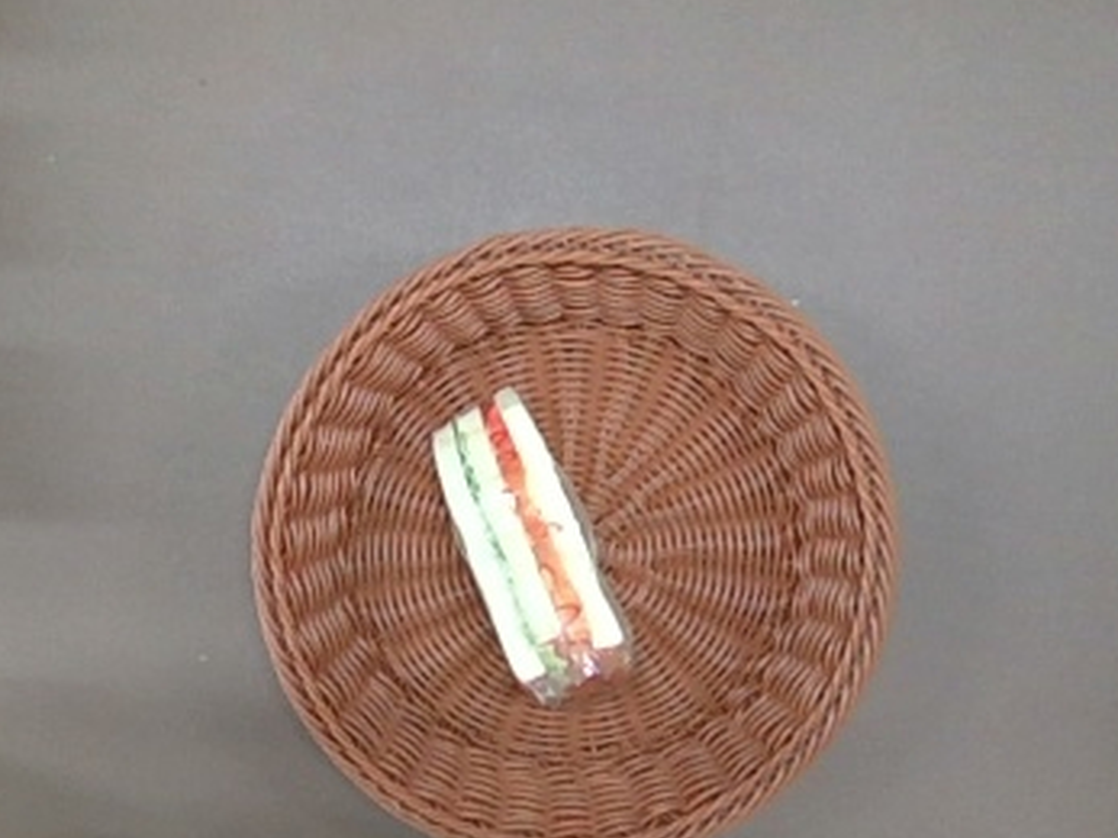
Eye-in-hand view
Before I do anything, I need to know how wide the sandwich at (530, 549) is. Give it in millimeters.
~51 mm.
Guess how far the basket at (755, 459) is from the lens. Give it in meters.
~0.607 m.
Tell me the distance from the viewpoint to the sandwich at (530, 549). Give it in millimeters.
~527 mm.
